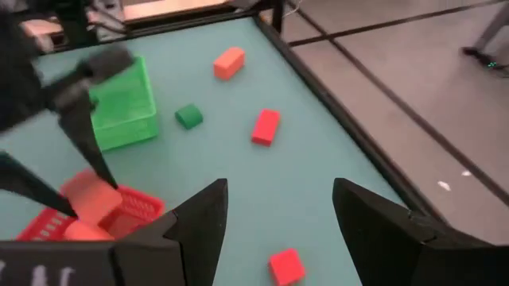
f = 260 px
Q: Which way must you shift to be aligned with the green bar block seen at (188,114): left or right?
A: The green bar block seen at (188,114)? left.
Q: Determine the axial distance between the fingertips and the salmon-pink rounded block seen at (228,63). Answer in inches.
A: Something like 14.9 inches.
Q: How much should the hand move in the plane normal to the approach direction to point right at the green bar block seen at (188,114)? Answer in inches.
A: The gripper should go 4.5 inches left and 1.6 inches down.
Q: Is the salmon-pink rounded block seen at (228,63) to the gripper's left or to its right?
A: I'm going with left.
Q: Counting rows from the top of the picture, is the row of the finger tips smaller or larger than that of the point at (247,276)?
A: The row number is smaller for the finger tips.
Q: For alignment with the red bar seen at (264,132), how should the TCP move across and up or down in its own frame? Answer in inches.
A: The alignment correction needed for the red bar seen at (264,132) in the gripper's frame is 0.1 inches right and 2.4 inches down.
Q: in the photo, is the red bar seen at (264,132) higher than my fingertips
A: Yes.
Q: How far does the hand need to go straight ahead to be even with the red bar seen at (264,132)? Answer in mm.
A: Around 263 millimeters forward.
